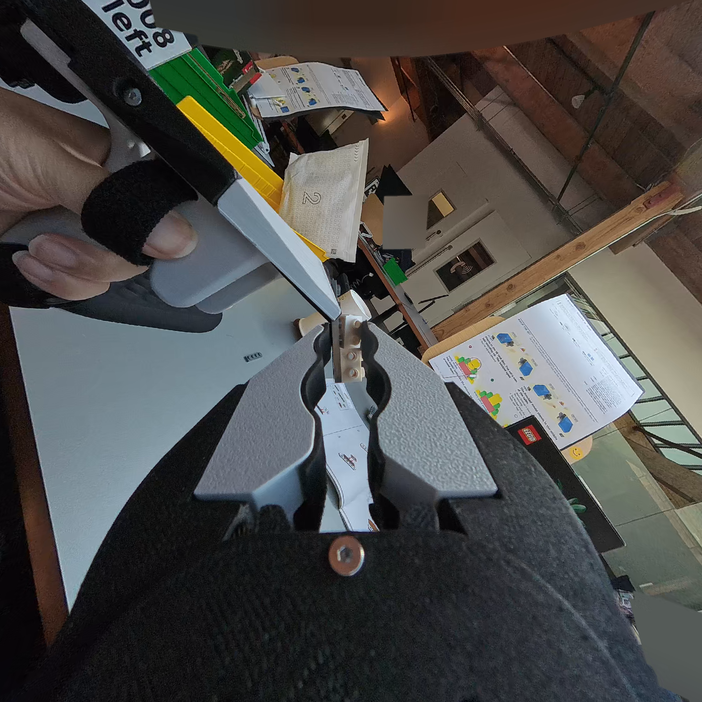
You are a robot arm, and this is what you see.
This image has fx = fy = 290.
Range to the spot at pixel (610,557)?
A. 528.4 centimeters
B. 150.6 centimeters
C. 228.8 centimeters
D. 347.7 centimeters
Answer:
D. 347.7 centimeters
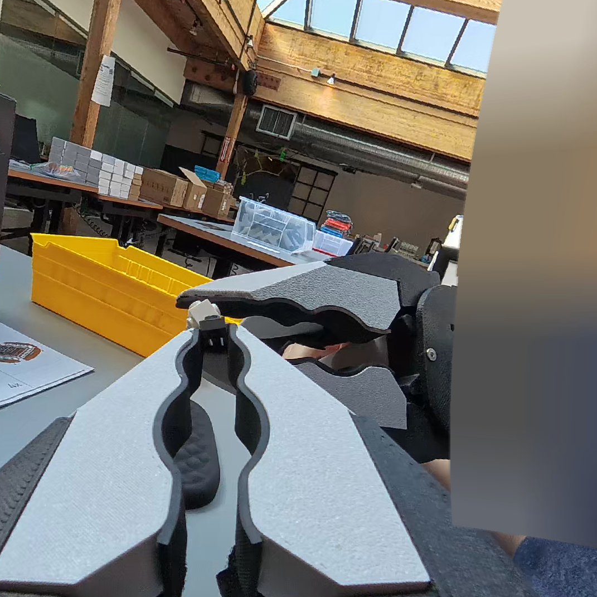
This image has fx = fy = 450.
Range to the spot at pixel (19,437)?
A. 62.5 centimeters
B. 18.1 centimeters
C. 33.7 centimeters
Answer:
C. 33.7 centimeters
